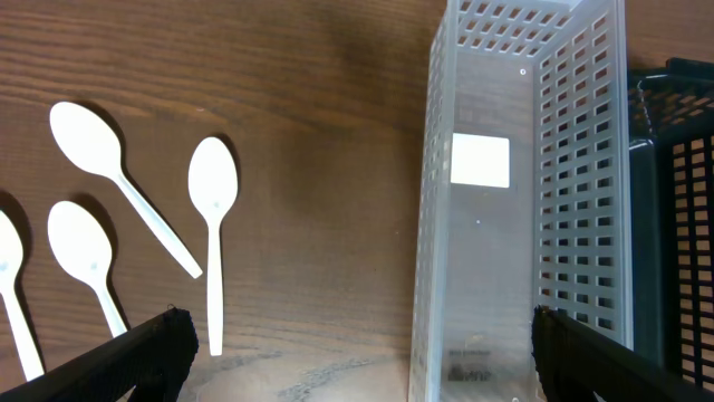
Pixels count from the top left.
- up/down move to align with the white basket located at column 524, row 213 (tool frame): down: 8 centimetres
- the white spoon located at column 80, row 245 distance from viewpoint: 27 centimetres
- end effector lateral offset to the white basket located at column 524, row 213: right: 15 centimetres
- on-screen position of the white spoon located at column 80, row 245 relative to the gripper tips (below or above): above
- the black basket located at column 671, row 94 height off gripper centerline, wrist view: up: 2 centimetres
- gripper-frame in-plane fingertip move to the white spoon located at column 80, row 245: left: 21 centimetres, then down: 8 centimetres
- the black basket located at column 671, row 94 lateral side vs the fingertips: right
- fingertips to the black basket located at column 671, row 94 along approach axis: 23 centimetres
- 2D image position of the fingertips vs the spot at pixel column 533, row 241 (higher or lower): lower
